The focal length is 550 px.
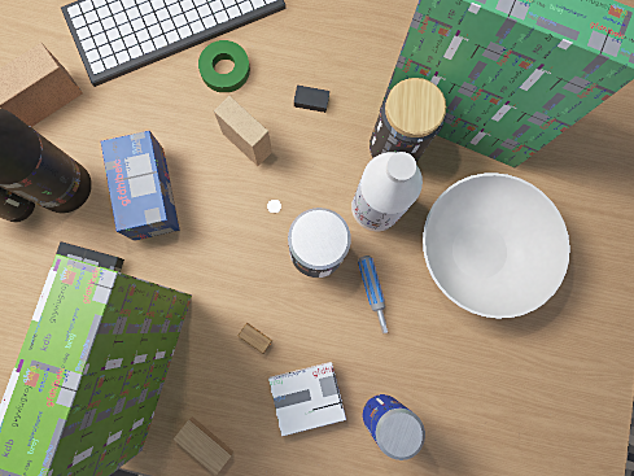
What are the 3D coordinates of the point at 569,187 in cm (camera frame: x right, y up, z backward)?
(35.2, 7.1, -77.1)

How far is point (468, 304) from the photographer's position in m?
0.700

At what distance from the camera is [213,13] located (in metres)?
0.784

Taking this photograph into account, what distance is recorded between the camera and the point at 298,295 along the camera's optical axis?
735 millimetres

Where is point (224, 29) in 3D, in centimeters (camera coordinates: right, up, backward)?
(-13.4, 30.1, -78.2)

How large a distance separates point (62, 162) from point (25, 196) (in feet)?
0.195

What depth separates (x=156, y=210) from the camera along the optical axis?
2.209 ft

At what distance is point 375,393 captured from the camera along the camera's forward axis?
2.354 ft

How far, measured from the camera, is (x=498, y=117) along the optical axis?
0.660 metres

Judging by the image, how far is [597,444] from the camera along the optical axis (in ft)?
2.348

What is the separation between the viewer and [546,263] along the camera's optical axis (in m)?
0.714

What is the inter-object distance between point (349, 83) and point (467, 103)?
0.641 feet

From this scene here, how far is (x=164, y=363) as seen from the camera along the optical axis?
680mm

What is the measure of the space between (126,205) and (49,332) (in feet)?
0.909

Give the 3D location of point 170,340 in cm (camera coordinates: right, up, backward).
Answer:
(-18.4, -12.8, -67.9)
